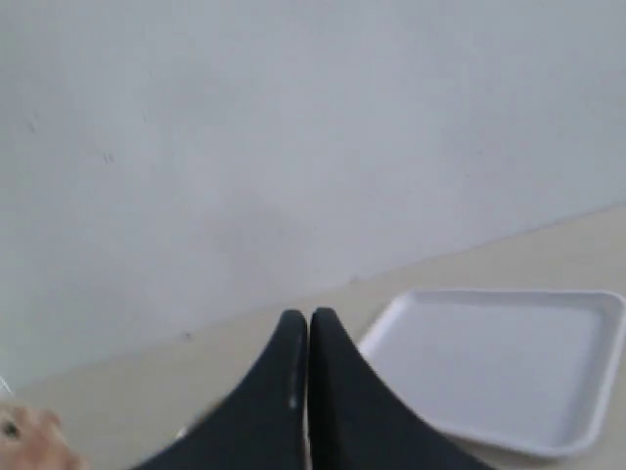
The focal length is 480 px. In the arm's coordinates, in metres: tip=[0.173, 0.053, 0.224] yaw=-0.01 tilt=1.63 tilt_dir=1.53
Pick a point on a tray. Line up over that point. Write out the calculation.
Tray: at (500, 361)
Going straight down, the gripper lands: below the picture
Error right in the picture ≈ 0.078 m
Error up in the picture ≈ 0.293 m
Picture right, in the arm's axes = (cos(yaw), sin(yaw)) = (cos(-0.01), sin(-0.01)) = (1.000, -0.010)
Picture up, in the arm's axes = (-sin(yaw), cos(yaw)) = (0.010, 1.000)
Move = error right · picture right + error up · picture up = 0.078 · (1.000, -0.010) + 0.293 · (0.010, 1.000) = (0.081, 0.292) m
Goal = tip + move = (0.173, 0.053) + (0.081, 0.292) = (0.254, 0.345) m
Distance to move = √(0.081² + 0.292²) = 0.303 m
Lined up already (within 0.02 m)? 0.303 ≥ 0.02, so no
